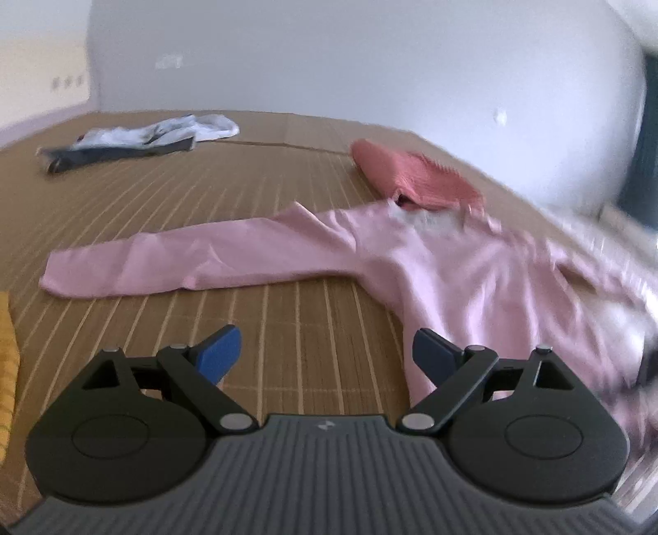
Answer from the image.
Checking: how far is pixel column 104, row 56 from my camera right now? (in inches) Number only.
47.2
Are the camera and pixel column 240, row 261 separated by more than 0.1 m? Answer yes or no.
Yes
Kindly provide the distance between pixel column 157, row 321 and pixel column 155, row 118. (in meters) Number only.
1.366
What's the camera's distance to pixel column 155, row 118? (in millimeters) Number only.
1174
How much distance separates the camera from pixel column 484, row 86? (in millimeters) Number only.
1561
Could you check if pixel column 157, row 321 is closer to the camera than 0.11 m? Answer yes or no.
No
